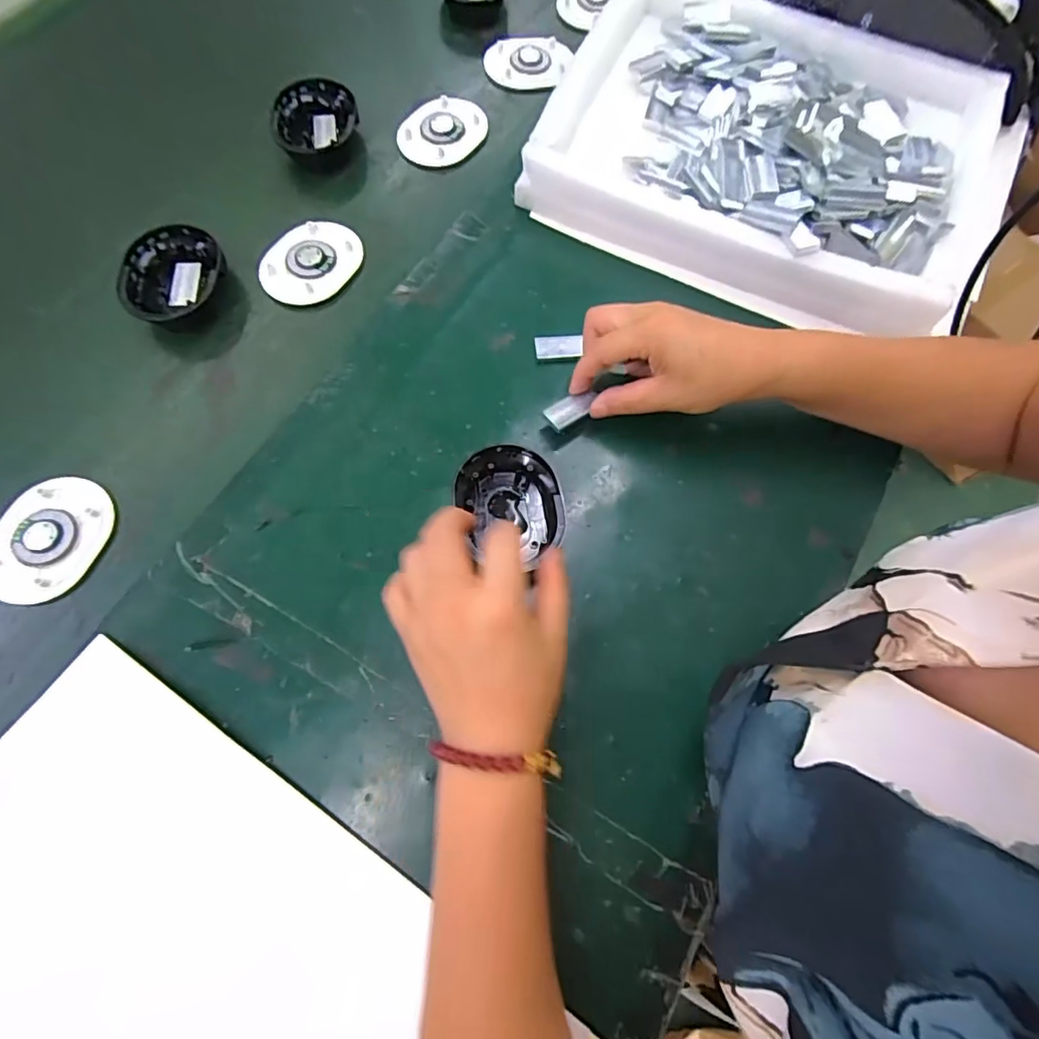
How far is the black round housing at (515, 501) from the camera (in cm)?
36.8
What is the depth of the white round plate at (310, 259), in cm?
43.9
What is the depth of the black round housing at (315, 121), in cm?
47.8
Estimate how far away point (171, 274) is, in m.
0.407
